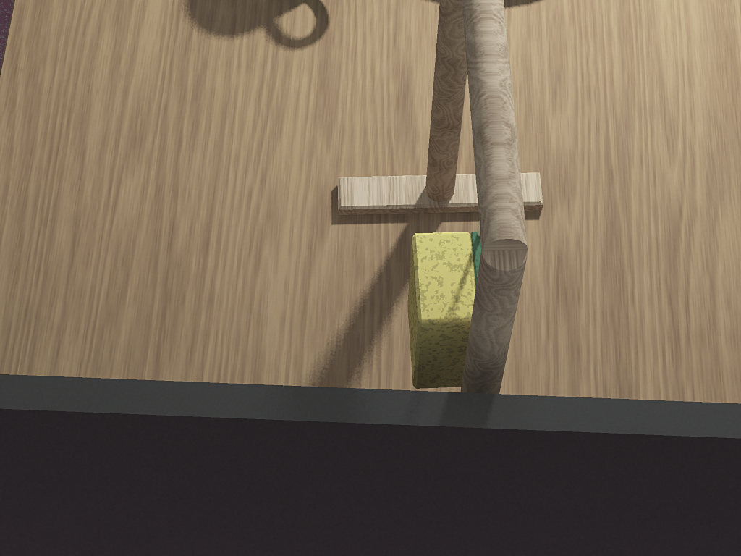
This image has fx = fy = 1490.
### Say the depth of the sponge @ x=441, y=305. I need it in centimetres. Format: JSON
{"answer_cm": 84}

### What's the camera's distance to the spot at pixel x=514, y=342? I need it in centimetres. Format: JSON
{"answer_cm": 112}

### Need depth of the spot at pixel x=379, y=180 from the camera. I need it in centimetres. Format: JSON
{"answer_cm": 118}

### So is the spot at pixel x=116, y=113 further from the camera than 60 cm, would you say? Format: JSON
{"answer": true}

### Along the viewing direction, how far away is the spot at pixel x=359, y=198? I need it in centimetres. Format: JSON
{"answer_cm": 117}

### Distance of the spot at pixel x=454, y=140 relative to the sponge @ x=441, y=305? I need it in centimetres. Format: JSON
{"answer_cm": 29}

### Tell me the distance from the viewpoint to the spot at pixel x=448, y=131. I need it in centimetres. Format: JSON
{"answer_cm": 108}

